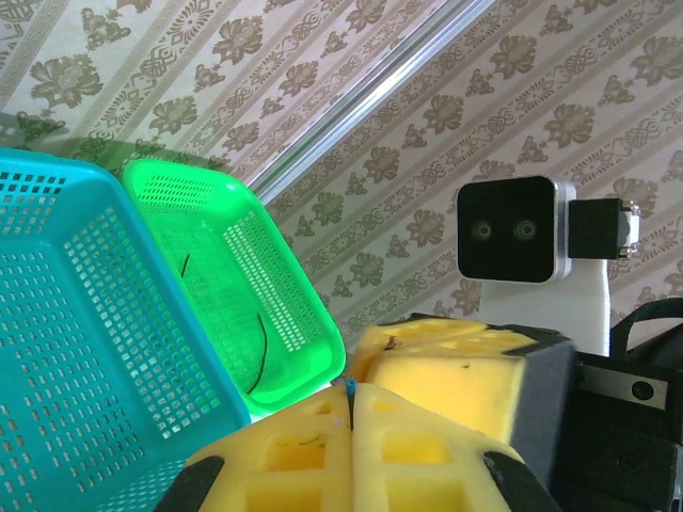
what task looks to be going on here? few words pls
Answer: Probably sorting small items into baskets
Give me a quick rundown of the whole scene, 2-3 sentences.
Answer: Two perforated plastic baskets, one teal and one bright green, sit on a beige floral-patterned surface, and the green one has a couple of thin dark strands in it. Yellow gripper fingers come in from the bottom edge, with another yellow and black gripper-like part just beyond them. On the right there's a black-faced camera module with a cable plugged in, next to a white bracket.
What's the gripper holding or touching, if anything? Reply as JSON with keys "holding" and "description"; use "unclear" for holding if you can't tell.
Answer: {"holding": "unclear", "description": "a small dark and blue bit shows between the yellow fingertips, but it's too small to identify"}
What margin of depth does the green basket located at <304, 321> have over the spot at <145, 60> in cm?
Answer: About 23.3 cm further away.
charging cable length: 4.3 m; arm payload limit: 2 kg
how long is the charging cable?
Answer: The charging cable is 4.3 m long.
